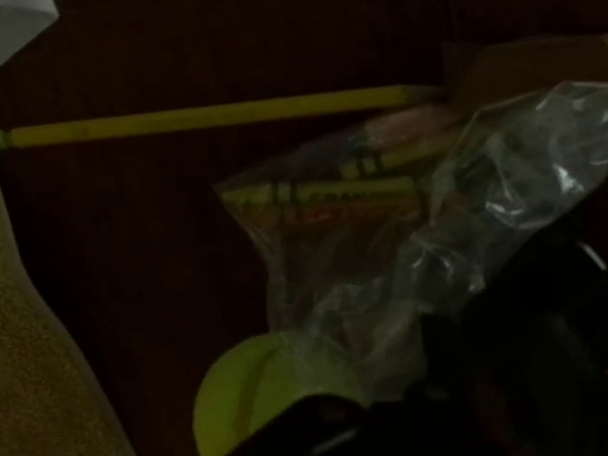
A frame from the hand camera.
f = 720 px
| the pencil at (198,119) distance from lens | 267 millimeters. |
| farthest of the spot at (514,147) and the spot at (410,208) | The spot at (410,208). |
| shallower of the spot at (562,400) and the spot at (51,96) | The spot at (562,400). |
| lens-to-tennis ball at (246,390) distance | 251 millimeters. |
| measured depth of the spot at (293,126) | 264 millimeters. |
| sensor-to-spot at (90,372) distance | 305 millimeters. |
